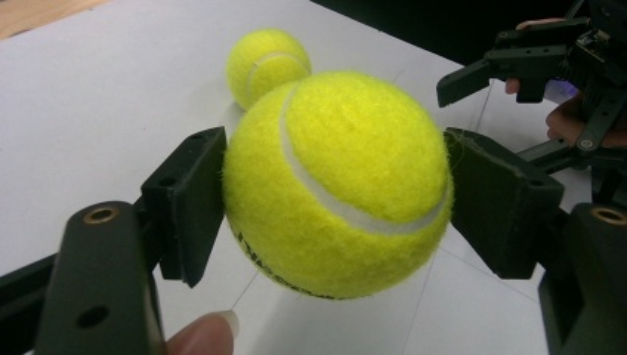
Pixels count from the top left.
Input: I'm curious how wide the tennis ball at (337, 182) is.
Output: 2.1 inches
